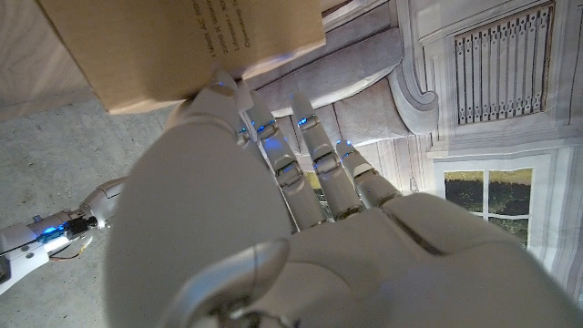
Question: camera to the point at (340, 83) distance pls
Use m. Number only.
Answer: 0.608

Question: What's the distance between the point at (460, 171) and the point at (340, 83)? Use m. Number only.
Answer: 0.402

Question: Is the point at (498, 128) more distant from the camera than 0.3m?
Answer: yes

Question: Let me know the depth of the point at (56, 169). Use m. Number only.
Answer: 0.636

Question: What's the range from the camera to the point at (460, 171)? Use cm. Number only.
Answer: 55.5

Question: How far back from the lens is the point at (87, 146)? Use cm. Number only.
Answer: 68.6

